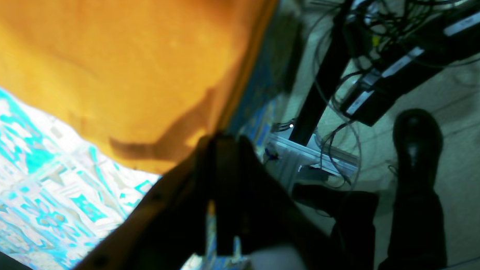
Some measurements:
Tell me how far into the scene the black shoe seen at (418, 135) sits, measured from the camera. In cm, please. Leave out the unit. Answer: 74.8
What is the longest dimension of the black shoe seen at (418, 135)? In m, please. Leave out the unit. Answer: 0.206
